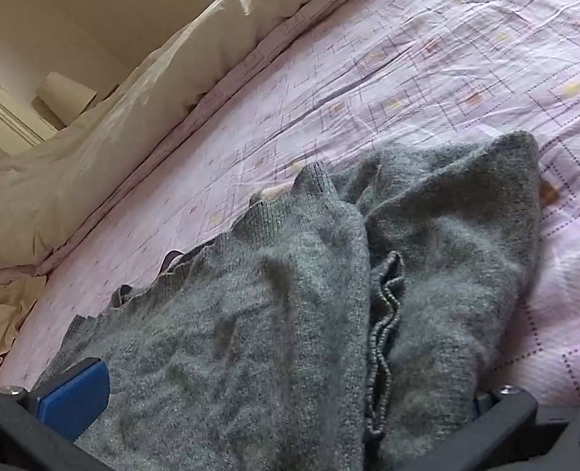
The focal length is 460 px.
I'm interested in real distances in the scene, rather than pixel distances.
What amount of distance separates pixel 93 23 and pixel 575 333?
2768 mm

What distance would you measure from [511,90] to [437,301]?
0.416ft

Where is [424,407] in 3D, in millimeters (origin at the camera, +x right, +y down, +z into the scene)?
(36, 44, 109)

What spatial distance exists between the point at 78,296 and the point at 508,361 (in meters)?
0.554

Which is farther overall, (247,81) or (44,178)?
(44,178)

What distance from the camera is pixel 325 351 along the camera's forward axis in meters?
0.143

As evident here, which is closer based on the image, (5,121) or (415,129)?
(415,129)

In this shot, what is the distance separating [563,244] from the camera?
128mm

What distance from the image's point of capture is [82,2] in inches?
84.81

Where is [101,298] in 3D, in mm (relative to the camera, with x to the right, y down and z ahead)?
(-201, 66, 456)

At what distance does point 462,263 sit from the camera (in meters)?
0.136

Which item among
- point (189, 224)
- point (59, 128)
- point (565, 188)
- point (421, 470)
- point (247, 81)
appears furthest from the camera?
point (59, 128)

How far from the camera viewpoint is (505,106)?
19.2 cm

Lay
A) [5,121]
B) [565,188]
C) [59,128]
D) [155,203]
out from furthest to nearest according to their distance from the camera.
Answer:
[59,128]
[5,121]
[155,203]
[565,188]

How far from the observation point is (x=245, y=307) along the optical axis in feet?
0.643

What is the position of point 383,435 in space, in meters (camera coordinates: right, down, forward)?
(0.026, 0.053, 0.112)

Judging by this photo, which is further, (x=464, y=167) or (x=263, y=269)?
(x=263, y=269)

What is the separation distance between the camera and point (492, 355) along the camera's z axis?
0.372ft

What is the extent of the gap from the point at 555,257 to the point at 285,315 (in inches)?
3.95

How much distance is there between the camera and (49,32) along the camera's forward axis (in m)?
2.028

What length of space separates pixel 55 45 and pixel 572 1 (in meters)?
2.454

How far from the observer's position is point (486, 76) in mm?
218

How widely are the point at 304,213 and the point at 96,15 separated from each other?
2.579 m
